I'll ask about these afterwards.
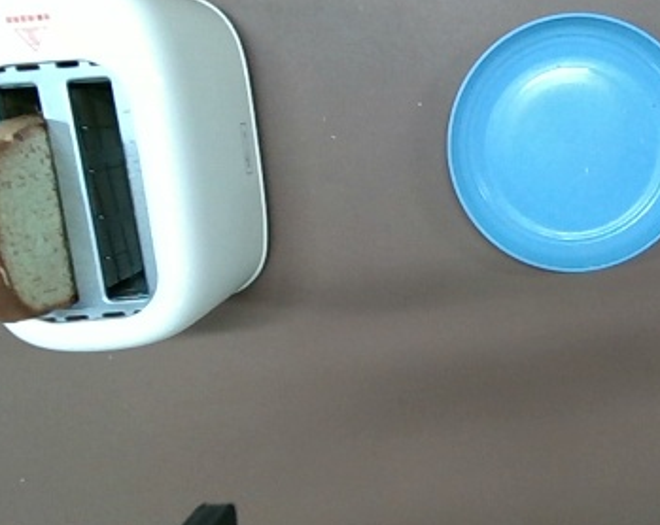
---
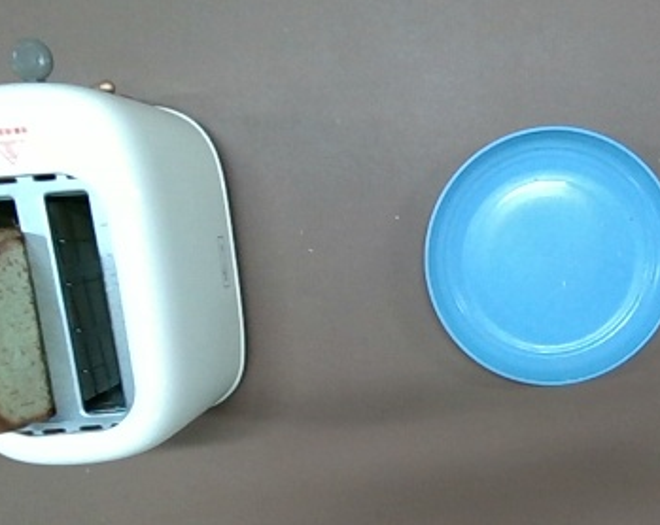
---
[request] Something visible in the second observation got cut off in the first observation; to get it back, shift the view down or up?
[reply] Up.
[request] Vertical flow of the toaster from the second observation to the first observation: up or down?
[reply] Up.
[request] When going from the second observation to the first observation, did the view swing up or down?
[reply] Down.
